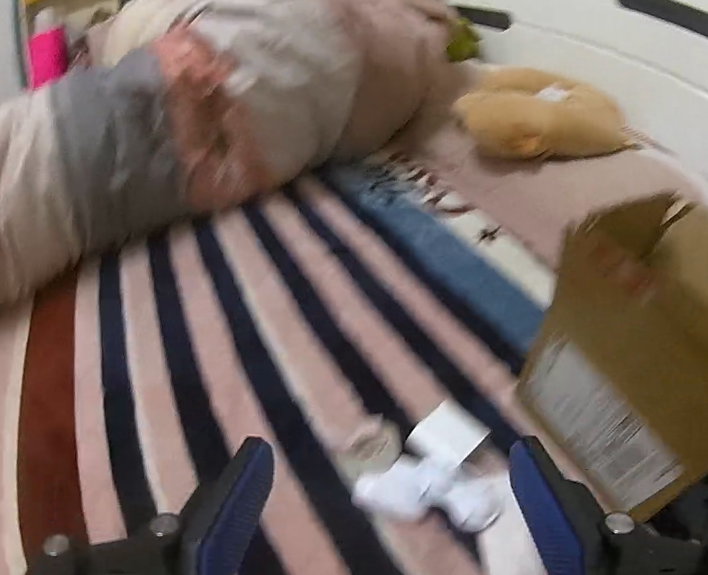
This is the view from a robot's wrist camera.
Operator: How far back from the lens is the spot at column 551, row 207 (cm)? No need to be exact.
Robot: 45 centimeters.
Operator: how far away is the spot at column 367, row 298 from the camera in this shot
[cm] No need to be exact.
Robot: 42 centimeters.
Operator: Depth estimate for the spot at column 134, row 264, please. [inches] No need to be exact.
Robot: 19 inches.
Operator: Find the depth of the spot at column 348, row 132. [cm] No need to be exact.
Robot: 60 centimeters.
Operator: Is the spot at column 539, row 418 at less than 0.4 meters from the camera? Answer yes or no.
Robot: Yes.
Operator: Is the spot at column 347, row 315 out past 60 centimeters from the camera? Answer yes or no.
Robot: No.
